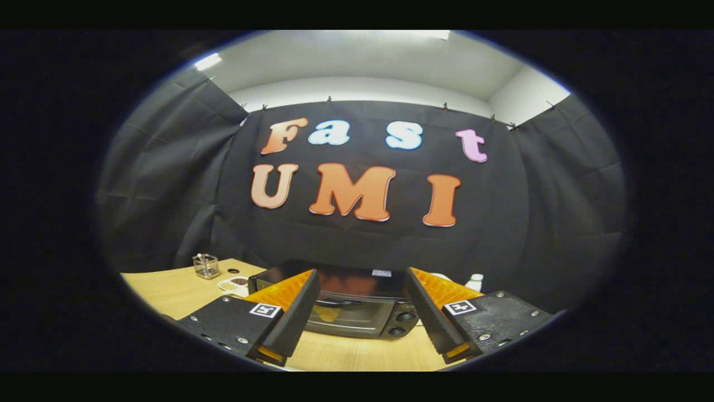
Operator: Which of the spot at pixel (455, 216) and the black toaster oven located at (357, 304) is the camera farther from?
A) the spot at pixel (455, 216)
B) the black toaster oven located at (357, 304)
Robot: A
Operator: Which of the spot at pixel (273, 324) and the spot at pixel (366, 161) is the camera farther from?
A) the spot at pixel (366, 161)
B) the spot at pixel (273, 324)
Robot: A
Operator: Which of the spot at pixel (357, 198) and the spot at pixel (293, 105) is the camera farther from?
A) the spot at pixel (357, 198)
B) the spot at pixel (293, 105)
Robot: B
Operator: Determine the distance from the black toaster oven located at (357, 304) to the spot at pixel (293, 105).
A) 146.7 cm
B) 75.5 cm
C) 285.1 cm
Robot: A
